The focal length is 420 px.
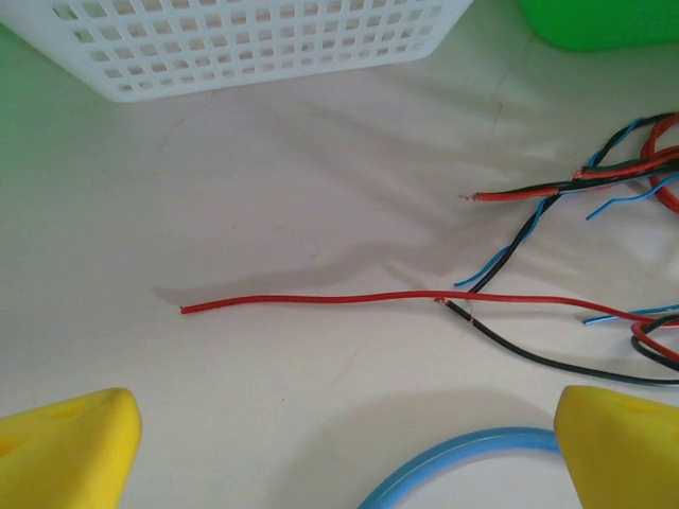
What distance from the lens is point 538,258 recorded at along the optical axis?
21.0 cm

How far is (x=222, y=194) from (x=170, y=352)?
0.08 meters

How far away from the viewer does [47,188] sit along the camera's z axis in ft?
0.69

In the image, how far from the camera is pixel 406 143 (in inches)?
9.11

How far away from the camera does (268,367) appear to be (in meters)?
0.18

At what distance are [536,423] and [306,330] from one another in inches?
4.32

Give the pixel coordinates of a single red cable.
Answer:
(319, 300)

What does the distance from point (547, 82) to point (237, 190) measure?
0.20 meters

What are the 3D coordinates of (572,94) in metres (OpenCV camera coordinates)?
(0.141, -0.096, 0.250)

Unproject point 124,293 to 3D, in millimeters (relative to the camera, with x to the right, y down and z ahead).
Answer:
(-100, 18, 193)

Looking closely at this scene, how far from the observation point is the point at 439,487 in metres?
0.17

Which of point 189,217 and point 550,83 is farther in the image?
point 550,83

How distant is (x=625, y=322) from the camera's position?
0.20 meters

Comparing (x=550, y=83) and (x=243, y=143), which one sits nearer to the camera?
(x=243, y=143)

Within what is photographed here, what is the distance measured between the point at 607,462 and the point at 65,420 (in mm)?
101

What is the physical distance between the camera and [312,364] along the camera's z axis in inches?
7.33

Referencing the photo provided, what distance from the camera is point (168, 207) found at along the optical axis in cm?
21.0

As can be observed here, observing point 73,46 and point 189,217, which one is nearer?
point 73,46
